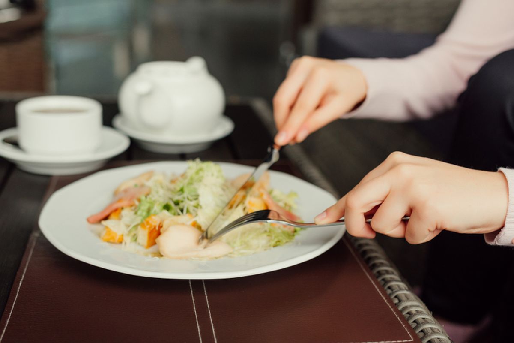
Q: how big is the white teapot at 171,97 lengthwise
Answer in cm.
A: 12.9 cm
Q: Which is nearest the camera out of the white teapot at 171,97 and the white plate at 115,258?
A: the white plate
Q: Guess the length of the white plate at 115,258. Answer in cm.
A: 25.9 cm
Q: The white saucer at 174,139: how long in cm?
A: 14.3 cm
